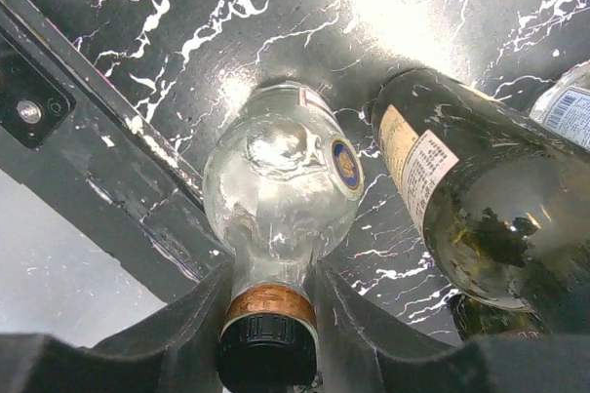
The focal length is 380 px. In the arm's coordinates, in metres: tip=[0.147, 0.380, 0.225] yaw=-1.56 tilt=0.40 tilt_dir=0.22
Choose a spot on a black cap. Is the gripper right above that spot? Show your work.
Black cap: pixel (268, 358)
Going straight down, the gripper lands at: (274, 271)
Gap right in the picture ≈ 0.002 m
Gap up in the picture ≈ -0.004 m
Picture right, in the arm's axes = (cos(yaw), sin(yaw)) = (cos(-1.56), sin(-1.56)) = (0.011, -1.000)
Picture up, in the arm's axes = (-sin(yaw), cos(yaw)) = (1.000, 0.011)
Move = gap right * picture right + gap up * picture up = 0.002 * (0.011, -1.000) + (-0.004) * (1.000, 0.011) = (-0.004, -0.002) m
New position = tip + move = (0.147, 0.380) + (-0.004, -0.002) = (0.143, 0.378) m
Distance to move = sqrt((-0.004)^2 + (-0.002)^2) = 0.004 m
Lined up (within 0.02 m)? 0.004 < 0.02, so yes
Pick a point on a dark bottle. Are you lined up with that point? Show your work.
Dark bottle: pixel (476, 318)
Going straight down, the gripper lands at: (274, 271)
Gap right in the picture ≈ 0.179 m
Gap up in the picture ≈ -0.164 m
Picture right, in the arm's axes = (cos(yaw), sin(yaw)) = (cos(-1.56), sin(-1.56)) = (0.011, -1.000)
Picture up, in the arm's axes = (-sin(yaw), cos(yaw)) = (1.000, 0.011)
Move = gap right * picture right + gap up * picture up = 0.179 * (0.011, -1.000) + (-0.164) * (1.000, 0.011) = (-0.162, -0.181) m
New position = tip + move = (0.147, 0.380) + (-0.162, -0.181) = (-0.015, 0.199) m
Distance to move = sqrt((-0.162)^2 + (-0.181)^2) = 0.243 m
Lined up (within 0.02 m)? 0.243 >= 0.02, so no
